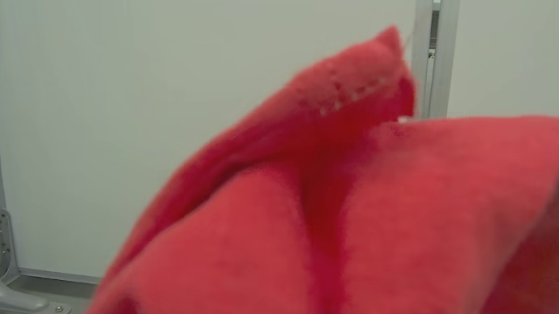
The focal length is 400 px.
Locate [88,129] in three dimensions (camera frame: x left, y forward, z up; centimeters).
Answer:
(43.6, 94.0, 6.5)

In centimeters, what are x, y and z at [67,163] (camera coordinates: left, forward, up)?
(49.7, 97.5, -1.3)

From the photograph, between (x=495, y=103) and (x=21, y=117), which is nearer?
(x=495, y=103)

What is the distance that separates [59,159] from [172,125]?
0.983 ft

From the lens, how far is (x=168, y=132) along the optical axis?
90.8 centimetres

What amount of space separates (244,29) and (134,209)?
1.623ft

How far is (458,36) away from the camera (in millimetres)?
735

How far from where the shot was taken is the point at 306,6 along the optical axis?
0.779 metres

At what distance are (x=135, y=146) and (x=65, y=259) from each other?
1.194ft

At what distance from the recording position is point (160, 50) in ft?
2.816

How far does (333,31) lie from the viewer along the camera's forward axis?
2.567ft

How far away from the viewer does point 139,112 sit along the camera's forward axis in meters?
0.907

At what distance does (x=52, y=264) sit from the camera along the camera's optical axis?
3.480 ft

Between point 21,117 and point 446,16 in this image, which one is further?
point 21,117

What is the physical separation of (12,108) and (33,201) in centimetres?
23.1

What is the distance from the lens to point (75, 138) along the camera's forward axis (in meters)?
0.953

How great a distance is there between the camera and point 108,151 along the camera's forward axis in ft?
3.109

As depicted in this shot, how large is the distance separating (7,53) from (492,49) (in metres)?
1.055

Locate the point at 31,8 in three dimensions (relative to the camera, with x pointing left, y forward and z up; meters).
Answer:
(0.549, 0.880, 0.329)

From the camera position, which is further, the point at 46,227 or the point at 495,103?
the point at 46,227

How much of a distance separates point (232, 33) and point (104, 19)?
0.285 meters
